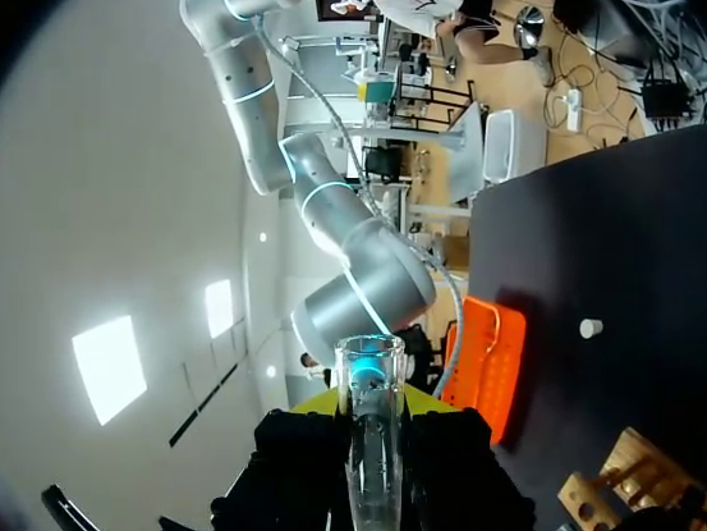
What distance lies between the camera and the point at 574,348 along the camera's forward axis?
254 mm

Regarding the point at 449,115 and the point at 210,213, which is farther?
the point at 210,213

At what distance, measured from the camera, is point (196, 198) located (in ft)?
7.970

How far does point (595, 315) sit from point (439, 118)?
11.275 feet

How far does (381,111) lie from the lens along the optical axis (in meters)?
4.200

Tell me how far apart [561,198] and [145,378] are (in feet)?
8.013

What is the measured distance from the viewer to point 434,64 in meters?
2.608

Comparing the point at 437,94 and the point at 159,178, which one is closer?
the point at 159,178

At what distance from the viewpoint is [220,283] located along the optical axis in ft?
9.761

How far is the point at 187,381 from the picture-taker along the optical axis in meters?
2.081

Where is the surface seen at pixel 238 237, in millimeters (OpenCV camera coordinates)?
(-1619, -413, 3579)

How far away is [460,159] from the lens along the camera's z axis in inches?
85.32

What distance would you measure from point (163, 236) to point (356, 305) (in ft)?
7.586

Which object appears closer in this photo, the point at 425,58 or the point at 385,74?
the point at 425,58

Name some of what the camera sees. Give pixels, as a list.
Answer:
- test tube (370, 479)

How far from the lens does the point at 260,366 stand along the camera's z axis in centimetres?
398.9

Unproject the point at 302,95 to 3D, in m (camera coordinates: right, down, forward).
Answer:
(-1.160, -3.733, 5.035)

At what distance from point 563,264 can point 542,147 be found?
129.6cm
